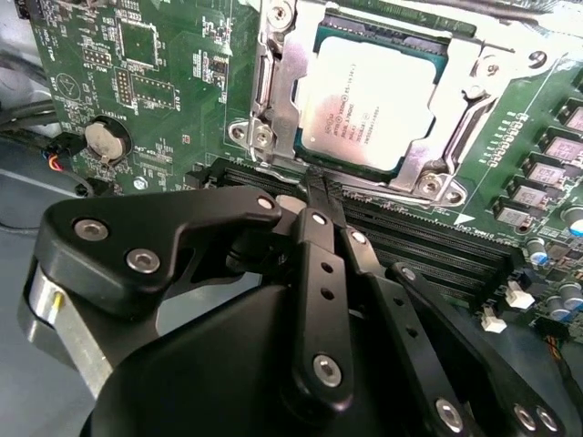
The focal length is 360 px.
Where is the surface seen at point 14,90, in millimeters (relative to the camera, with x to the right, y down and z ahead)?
(-154, -70, 199)

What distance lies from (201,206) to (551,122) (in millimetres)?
118

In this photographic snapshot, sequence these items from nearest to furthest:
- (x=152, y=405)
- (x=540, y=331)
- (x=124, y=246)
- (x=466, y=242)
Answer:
1. (x=152, y=405)
2. (x=124, y=246)
3. (x=466, y=242)
4. (x=540, y=331)

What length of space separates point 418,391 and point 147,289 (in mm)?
54

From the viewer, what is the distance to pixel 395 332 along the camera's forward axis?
0.269 ft

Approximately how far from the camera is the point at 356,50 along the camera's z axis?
0.116 m

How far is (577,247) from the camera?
147 mm

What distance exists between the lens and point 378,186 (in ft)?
0.496

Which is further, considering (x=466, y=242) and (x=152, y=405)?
(x=466, y=242)

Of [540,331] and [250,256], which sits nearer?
[250,256]

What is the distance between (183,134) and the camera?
0.165 metres

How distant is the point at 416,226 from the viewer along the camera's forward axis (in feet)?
0.526

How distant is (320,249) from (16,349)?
127mm

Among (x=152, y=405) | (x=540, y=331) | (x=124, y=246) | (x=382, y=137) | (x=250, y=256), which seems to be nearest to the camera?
(x=152, y=405)

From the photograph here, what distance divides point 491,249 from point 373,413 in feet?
0.379

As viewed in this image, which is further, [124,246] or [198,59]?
[198,59]

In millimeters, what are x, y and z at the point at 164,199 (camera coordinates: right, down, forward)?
(-31, -4, 90)

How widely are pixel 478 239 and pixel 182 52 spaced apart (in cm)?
14.6

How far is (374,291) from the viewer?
96 millimetres

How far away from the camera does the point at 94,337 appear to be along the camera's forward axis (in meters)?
0.062

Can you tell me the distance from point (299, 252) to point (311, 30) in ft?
0.239

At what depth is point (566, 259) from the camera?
0.499 ft

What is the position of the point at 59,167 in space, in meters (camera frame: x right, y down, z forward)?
(-0.110, -0.023, 0.171)
